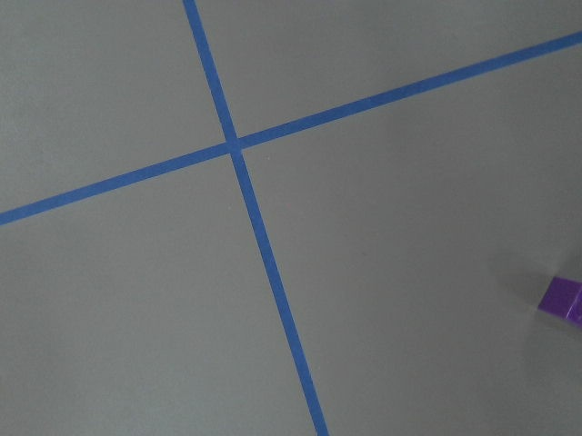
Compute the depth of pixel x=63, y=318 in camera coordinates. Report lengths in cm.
36.9cm
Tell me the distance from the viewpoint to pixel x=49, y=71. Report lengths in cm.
36.5cm
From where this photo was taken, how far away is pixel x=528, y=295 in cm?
36.5cm
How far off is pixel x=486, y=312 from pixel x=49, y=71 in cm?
43.2cm
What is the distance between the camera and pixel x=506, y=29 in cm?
36.1cm
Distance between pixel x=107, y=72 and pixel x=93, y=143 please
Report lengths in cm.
6.2cm
